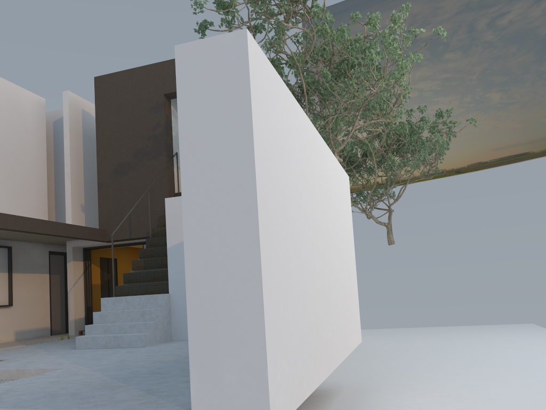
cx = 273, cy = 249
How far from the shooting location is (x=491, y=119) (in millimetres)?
17784

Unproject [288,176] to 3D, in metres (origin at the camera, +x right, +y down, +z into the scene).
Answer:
(0.11, -0.54, 3.45)

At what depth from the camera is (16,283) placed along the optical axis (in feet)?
34.0

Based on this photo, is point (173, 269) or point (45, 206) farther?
point (45, 206)

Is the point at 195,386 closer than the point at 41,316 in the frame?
Yes

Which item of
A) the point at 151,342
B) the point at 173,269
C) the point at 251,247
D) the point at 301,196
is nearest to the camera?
the point at 251,247

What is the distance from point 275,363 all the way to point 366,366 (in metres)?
5.91

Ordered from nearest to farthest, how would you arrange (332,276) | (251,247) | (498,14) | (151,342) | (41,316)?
(251,247), (332,276), (151,342), (41,316), (498,14)

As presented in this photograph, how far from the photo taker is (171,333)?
7306 millimetres

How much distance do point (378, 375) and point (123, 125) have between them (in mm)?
7453

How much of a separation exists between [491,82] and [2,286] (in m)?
17.6

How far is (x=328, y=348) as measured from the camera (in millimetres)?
4311

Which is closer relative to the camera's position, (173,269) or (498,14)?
(173,269)

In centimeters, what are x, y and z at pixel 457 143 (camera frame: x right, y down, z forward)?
(729, -419, 1858)

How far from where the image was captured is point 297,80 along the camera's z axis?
892 cm

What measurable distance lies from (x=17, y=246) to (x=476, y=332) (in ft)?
37.2

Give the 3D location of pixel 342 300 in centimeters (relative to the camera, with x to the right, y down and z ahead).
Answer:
(79, 58, 532)

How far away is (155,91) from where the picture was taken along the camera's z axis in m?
10.2

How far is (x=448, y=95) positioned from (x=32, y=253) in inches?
637

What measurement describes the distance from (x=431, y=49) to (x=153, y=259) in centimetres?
1634

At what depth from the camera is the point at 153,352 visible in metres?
5.96

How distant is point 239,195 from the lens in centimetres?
276

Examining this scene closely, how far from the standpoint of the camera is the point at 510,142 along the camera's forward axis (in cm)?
1733
